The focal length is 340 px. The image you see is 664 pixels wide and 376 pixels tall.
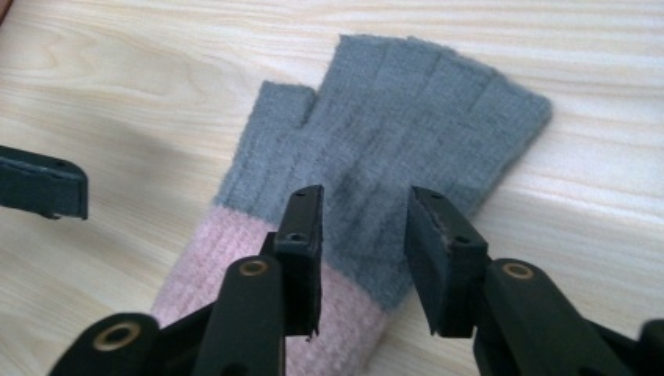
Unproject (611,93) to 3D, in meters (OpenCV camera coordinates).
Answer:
(0.111, -0.037, 0.134)

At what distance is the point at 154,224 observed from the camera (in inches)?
7.42

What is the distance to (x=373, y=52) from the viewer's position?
0.163 meters

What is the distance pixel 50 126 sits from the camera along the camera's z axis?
9.37 inches

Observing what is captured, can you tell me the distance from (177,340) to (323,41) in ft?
0.536

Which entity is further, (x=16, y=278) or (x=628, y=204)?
(x=16, y=278)

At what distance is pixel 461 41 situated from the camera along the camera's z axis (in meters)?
0.158

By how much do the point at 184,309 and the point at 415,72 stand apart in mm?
142

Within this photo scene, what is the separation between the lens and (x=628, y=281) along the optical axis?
0.118m

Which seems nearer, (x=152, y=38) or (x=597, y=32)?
(x=597, y=32)

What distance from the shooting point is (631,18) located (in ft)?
0.452

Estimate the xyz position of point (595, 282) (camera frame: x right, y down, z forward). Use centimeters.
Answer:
(9.5, 3.4, 12.1)

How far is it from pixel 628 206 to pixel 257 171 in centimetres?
14.8

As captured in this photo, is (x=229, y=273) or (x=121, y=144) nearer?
(x=229, y=273)

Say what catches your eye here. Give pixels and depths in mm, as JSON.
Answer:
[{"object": "glove", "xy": [423, 74], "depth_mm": 151}]

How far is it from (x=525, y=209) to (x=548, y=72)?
0.060 meters

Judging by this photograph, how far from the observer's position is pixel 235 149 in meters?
0.184

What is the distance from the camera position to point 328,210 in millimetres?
145
